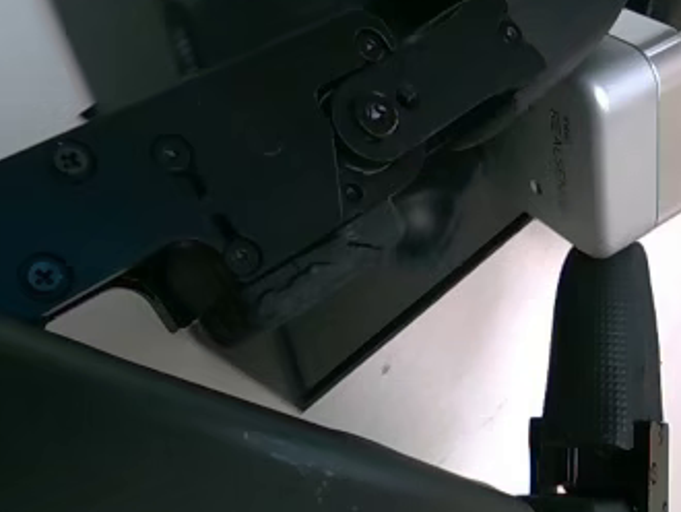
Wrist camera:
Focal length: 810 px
Q: What distance separates the point at 77,500 from the camera, in cm? Round it.
A: ~6 centimetres
Q: What distance separates the point at 459,432 from the camera, in cm? Round it.
A: ~28 centimetres
Q: What distance separates the point at 347,420 from the camera, in cm? Round it.
A: ~23 centimetres
Q: What distance separates the point at 19,254 from the camera, in cm? Round it.
A: ~8 centimetres
Q: What distance separates the point at 209,461 from the camera, in cm? Round it.
A: ~6 centimetres
Q: What distance separates the point at 483,349 from the camera, in cm? Round it.
A: ~27 centimetres
